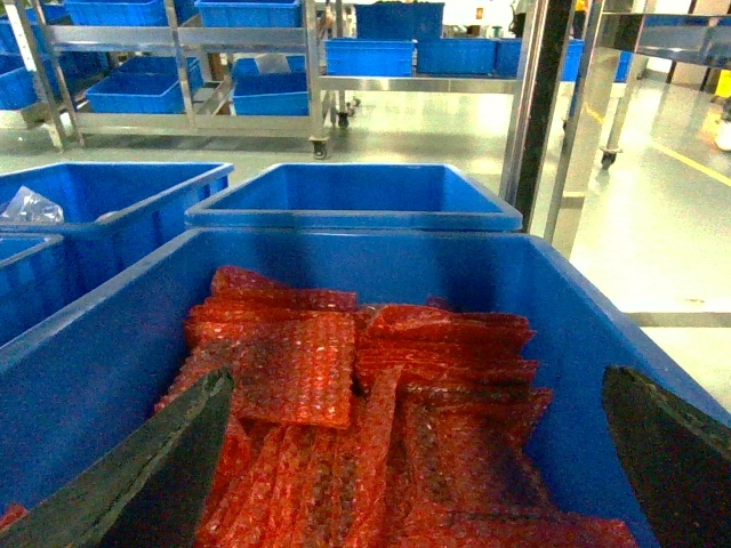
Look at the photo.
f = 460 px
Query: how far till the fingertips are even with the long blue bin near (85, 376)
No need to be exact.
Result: 0.13 metres
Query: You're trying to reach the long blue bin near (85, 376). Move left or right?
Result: left
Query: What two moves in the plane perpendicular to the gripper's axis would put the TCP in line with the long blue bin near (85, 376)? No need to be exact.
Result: left: 0.19 metres, down: 0.12 metres
